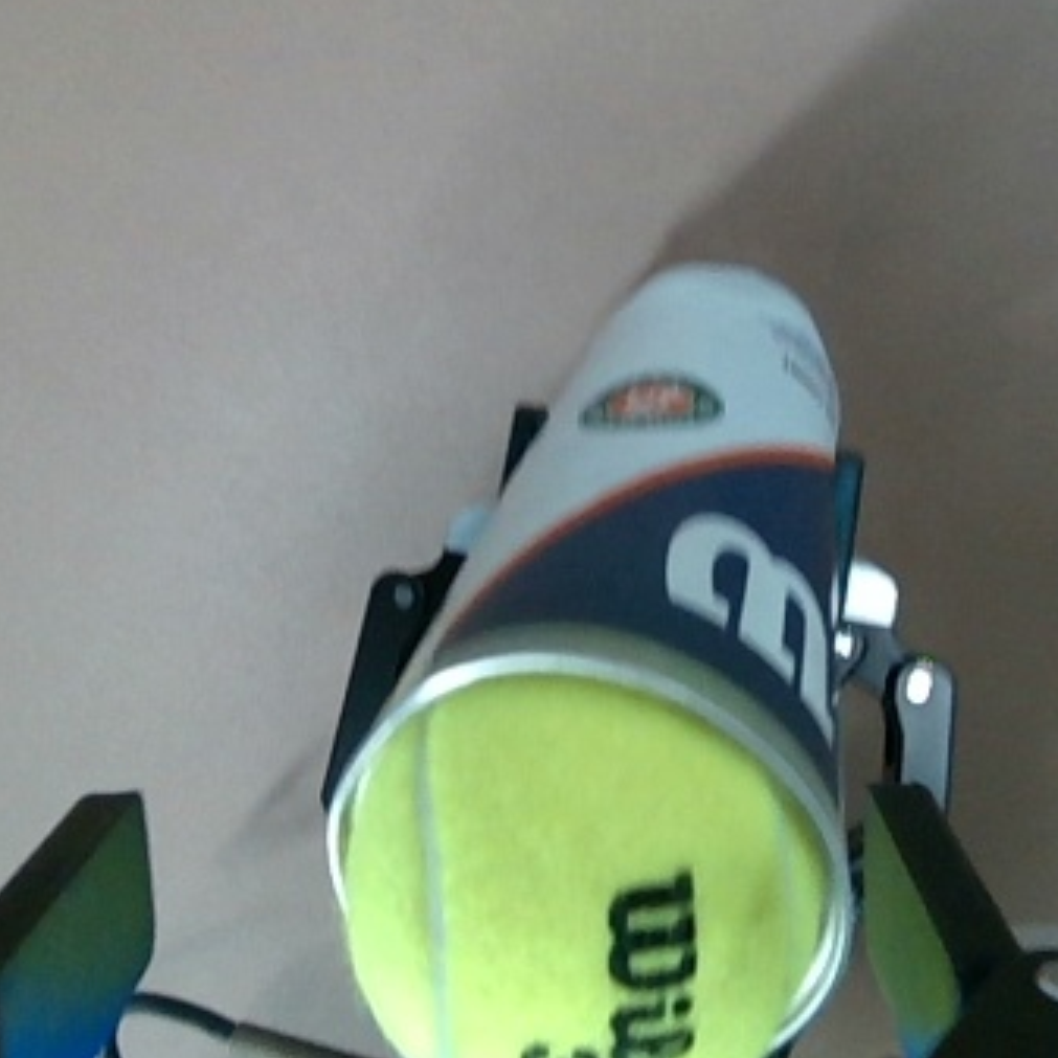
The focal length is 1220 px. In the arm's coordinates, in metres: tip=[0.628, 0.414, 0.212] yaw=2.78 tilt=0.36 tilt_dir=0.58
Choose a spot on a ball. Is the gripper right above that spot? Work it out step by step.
Ball: pixel (601, 908)
Spot straight below the gripper: (511, 808)
Error right in the picture ≈ 0.014 m
Error up in the picture ≈ -0.003 m
Picture right, in the arm's axes = (cos(yaw), sin(yaw)) = (cos(2.78), sin(2.78)) = (-0.935, 0.354)
Picture up, in the arm's axes = (-sin(yaw), cos(yaw)) = (-0.354, -0.935)
Move = error right × picture right + error up × picture up = 0.014 × (-0.935, 0.354) + (-0.003) × (-0.354, -0.935) = (-0.012, 0.008) m
Goal = tip + move = (0.628, 0.414) + (-0.012, 0.008) = (0.616, 0.422) m
Length of the move = √((-0.012)² + 0.008²) = 0.014 m
Lined up (within 0.02 m)? 0.014 < 0.02, so yes
